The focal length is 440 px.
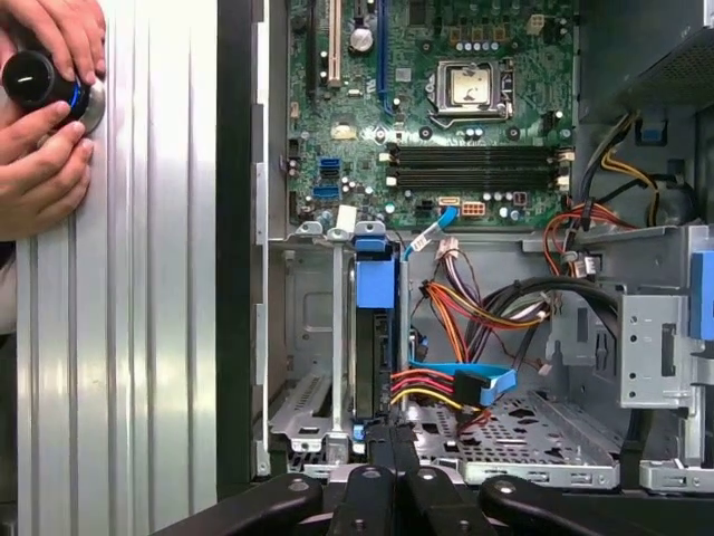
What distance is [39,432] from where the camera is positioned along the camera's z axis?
43.1cm

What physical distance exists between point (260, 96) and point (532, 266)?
275mm

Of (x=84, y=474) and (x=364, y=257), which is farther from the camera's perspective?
(x=84, y=474)

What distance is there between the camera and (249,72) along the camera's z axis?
0.773 feet

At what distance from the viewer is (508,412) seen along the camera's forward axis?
1.163ft

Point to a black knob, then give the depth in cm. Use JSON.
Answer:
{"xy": [34, 78], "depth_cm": 37.8}

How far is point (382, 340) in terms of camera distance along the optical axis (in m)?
0.254

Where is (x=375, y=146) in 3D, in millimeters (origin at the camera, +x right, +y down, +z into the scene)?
(17, -112, 390)

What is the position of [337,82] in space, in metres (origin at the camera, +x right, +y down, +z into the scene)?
(-0.017, -0.166, 0.381)

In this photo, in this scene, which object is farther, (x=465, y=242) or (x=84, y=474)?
(x=84, y=474)

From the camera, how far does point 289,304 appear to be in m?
0.409

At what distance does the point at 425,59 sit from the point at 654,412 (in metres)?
0.320

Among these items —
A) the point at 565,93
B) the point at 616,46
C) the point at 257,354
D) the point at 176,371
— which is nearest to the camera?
the point at 257,354

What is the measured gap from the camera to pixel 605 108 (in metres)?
0.359

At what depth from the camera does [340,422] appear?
255mm

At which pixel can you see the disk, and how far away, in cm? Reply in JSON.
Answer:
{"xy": [379, 336], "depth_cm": 25.4}

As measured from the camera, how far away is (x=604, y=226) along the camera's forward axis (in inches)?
13.33

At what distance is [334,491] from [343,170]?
31.4 centimetres

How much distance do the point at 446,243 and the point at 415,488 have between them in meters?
0.298
